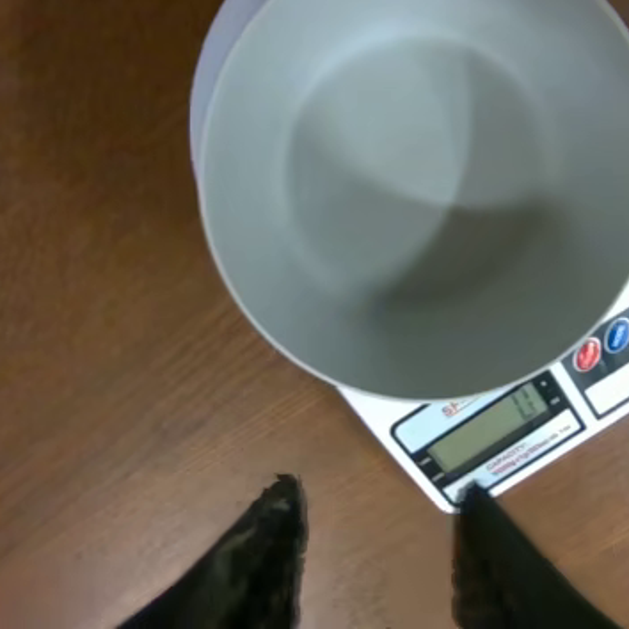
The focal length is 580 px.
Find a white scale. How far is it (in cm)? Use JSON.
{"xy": [482, 439], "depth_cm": 24.5}
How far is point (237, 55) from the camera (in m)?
0.138
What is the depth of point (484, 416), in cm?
24.1
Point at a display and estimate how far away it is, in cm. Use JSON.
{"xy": [521, 406], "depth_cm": 24.2}
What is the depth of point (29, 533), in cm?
26.7
